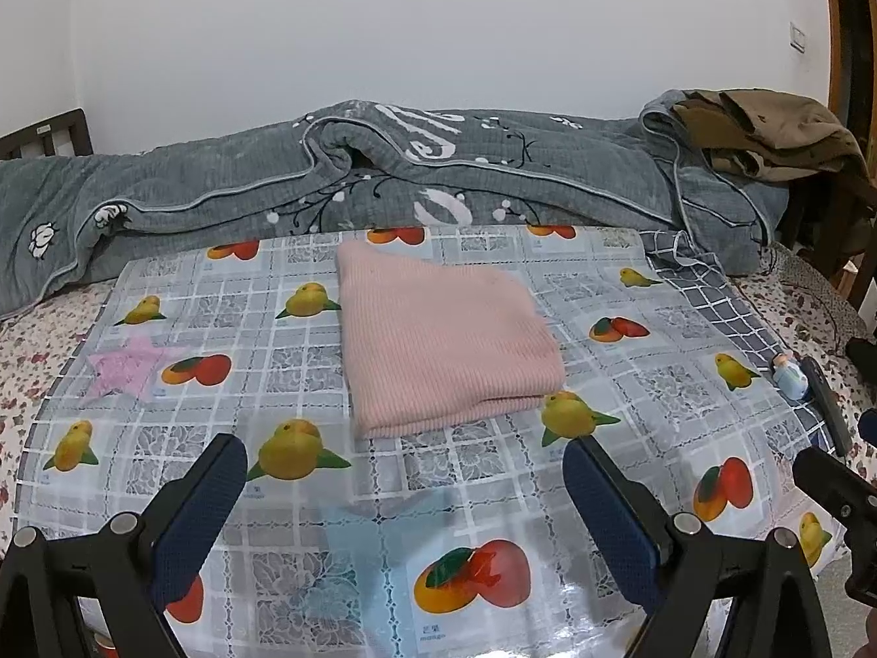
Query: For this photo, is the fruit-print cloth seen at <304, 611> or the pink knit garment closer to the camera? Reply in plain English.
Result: Going with the fruit-print cloth.
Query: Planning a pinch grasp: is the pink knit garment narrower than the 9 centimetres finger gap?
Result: no
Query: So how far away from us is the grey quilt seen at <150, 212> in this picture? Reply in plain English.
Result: Maybe 54.4 centimetres.
